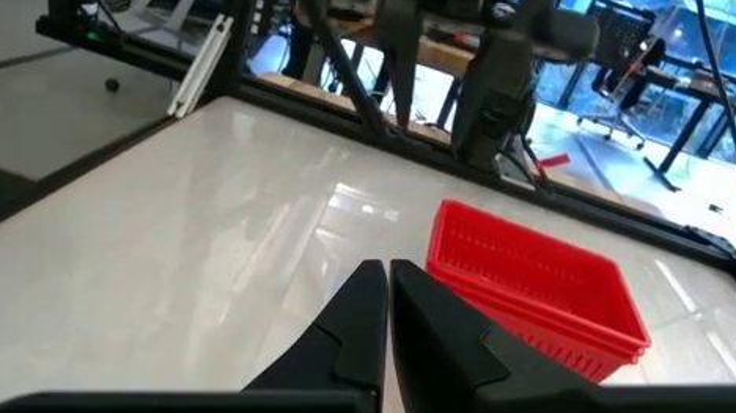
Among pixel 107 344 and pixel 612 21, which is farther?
pixel 612 21

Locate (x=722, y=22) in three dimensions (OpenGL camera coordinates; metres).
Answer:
(2.718, 1.413, -3.989)

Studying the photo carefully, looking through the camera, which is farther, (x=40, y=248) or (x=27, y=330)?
(x=40, y=248)

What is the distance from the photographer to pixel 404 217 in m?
0.557

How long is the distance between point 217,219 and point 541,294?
0.290 metres

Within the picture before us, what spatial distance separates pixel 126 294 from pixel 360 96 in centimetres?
44.4

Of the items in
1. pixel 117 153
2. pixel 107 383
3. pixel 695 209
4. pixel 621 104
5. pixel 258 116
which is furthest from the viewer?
pixel 621 104

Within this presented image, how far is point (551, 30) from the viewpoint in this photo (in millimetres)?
332

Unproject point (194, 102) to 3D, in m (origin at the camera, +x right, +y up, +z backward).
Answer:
(-0.217, 0.129, -0.629)

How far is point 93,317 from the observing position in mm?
309

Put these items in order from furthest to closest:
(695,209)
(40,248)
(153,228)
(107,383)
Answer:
(695,209) → (153,228) → (40,248) → (107,383)

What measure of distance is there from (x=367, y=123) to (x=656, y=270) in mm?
410

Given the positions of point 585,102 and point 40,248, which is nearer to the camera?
point 40,248

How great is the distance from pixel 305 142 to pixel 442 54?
3.909 feet

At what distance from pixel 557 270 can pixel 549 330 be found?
0.106 m

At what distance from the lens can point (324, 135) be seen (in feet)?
2.280

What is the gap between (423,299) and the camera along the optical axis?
0.278 ft

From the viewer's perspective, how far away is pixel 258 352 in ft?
1.077

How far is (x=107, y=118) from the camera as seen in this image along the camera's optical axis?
245.6cm

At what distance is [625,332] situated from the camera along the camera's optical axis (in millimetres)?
360

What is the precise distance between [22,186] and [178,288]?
0.160 metres

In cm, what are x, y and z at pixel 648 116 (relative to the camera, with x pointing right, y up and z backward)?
(232.6, 74.5, -431.3)

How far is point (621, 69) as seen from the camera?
4170 millimetres
